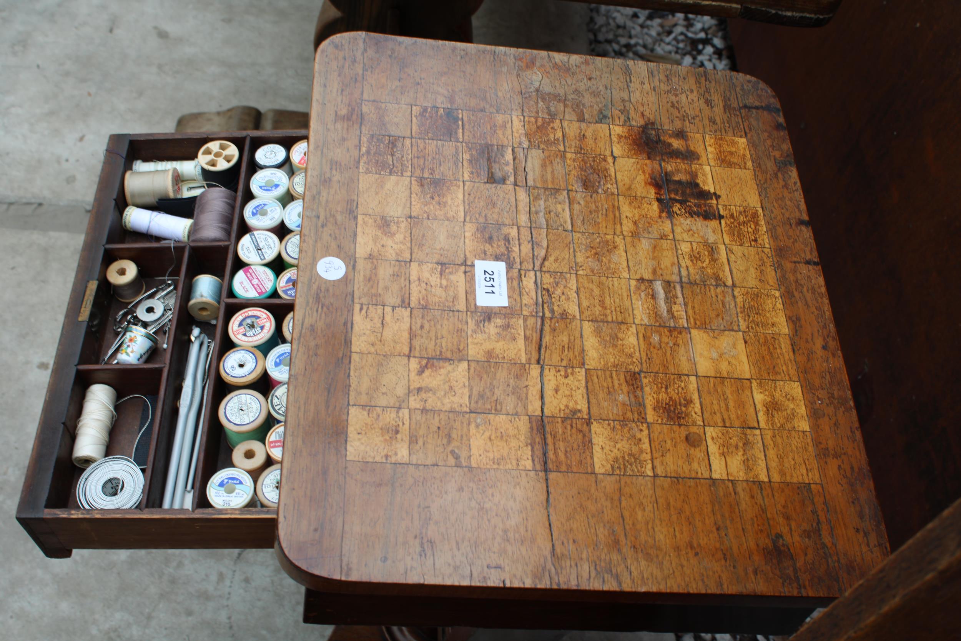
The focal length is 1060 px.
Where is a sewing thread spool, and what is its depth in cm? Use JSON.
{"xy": [94, 425], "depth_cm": 77.4}
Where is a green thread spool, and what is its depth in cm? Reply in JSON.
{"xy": [244, 416], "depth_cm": 78.4}
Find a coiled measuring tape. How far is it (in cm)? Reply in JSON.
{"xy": [110, 484], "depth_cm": 75.9}
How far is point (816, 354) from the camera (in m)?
0.593
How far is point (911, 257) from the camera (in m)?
0.860
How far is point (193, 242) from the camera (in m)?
0.853
